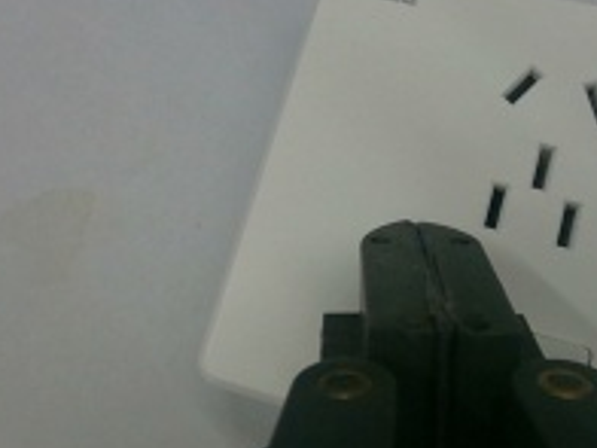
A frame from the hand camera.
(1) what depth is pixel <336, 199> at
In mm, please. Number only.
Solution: 119
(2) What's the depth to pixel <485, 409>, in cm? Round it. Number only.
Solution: 7
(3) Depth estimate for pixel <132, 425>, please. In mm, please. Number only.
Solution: 140
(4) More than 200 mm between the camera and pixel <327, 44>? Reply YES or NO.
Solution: NO
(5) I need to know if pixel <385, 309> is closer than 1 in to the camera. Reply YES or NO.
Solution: NO
